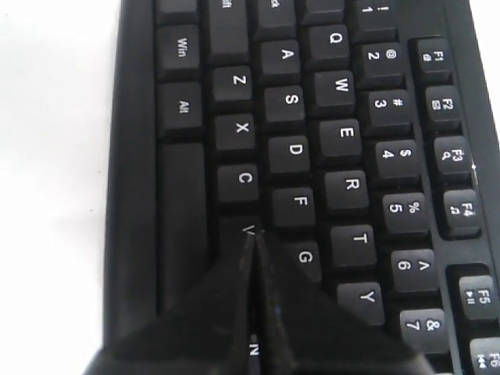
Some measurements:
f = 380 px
- sideways alignment to the keyboard at [326, 124] (mm; use signs: + is right): 27
- forward reach from the fingertips to the keyboard at [326, 124] (mm): 35
- Wrist-cam up/down from the gripper's centerline toward the keyboard at [326, 124]: up
